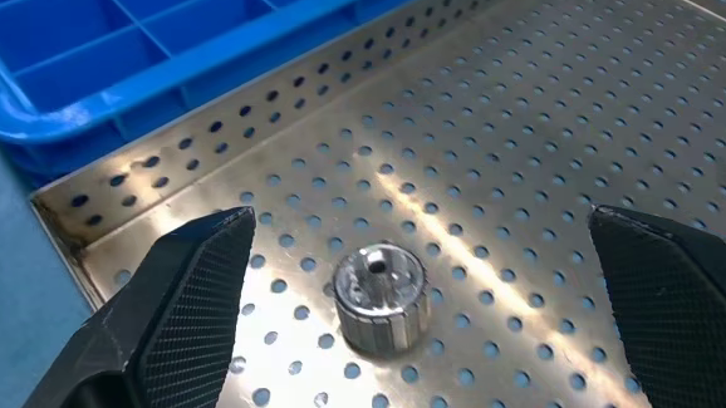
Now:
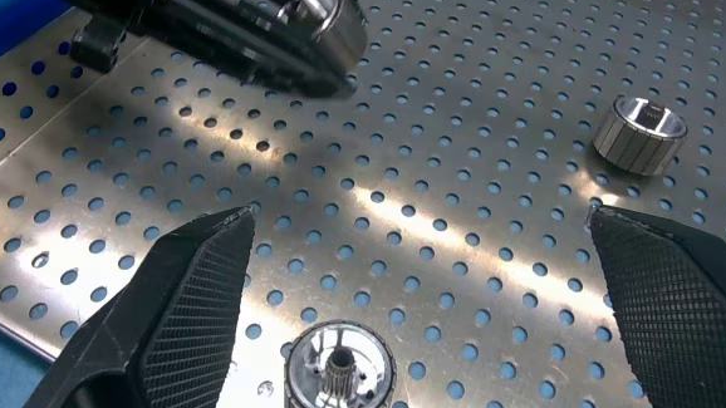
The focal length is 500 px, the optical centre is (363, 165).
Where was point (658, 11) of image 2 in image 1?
out of view
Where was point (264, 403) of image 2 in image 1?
out of view
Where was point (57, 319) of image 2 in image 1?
hidden
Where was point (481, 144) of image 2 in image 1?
hidden
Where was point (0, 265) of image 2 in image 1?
hidden
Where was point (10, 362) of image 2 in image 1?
hidden
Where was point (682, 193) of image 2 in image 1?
out of view
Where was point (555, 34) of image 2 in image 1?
out of view
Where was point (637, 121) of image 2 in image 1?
out of view
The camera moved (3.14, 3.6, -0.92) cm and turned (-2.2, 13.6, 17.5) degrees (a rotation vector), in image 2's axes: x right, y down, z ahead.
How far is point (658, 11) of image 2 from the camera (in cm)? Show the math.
Match in image 1: out of view, so can't triangulate
Depth: about 33.4 cm
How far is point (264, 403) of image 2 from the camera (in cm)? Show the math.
Match in image 1: out of view, so can't triangulate
Depth: about 17.4 cm
